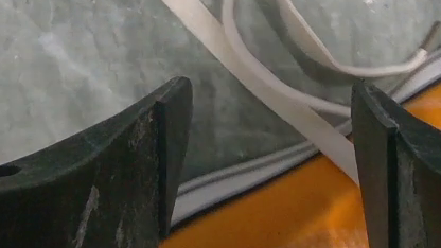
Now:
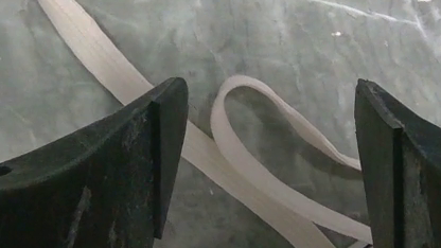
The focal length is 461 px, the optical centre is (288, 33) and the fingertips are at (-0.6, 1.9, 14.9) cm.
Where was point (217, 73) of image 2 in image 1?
out of view
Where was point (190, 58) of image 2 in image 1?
out of view
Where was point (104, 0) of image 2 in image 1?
out of view
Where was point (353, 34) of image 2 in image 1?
out of view
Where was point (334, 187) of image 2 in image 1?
[319, 72]
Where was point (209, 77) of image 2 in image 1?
out of view
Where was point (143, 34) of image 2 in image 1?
out of view
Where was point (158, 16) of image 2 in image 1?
out of view
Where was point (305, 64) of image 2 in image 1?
out of view
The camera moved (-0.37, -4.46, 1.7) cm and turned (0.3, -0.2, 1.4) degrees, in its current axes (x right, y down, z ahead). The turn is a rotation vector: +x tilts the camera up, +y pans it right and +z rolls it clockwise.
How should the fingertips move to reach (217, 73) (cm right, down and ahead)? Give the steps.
Match in image 1: out of view, so can't triangulate
Estimated depth ≈ 16.7 cm
Right of the camera = (x - centre x) * depth / focal length = (217 - 288) * 16.7 / 461 = -2.6 cm
Down from the camera = (y - centre y) * depth / focal length = (73 - 33) * 16.7 / 461 = 1.4 cm
Offset = (right, down, depth) - fingertips = (-2.6, 1.4, 16.7) - (-0.6, 1.9, 14.9) = (-2.0, -0.5, 1.8) cm
If I closed now, would that point be between the fingertips? maybe
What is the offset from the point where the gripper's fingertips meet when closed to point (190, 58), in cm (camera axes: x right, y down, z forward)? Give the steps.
Match in image 1: out of view, so can't triangulate
Estimated depth ≈ 16.2 cm
Right of the camera = (x - centre x) * depth / focal length = (190 - 288) * 16.2 / 461 = -3.4 cm
Down from the camera = (y - centre y) * depth / focal length = (58 - 33) * 16.2 / 461 = 0.9 cm
Offset = (right, down, depth) - fingertips = (-3.4, 0.9, 16.2) - (-0.6, 1.9, 14.9) = (-2.8, -1.0, 1.3) cm
If I closed now, would that point be between the fingertips? no
